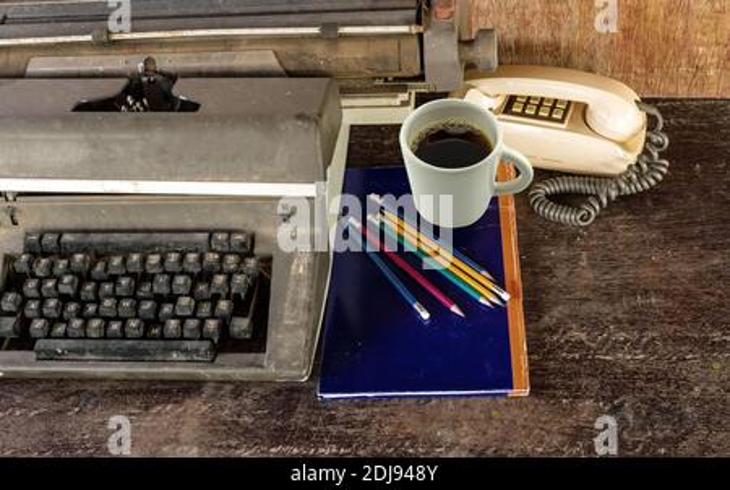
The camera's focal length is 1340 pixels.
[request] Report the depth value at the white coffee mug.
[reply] around 45 inches
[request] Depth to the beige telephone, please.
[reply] around 48 inches
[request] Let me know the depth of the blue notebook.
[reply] around 45 inches
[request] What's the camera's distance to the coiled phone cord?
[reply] around 48 inches
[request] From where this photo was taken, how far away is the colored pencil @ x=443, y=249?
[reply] around 47 inches
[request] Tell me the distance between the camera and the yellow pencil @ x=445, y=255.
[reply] around 47 inches
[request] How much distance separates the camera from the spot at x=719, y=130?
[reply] around 51 inches
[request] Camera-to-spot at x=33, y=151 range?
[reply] around 45 inches
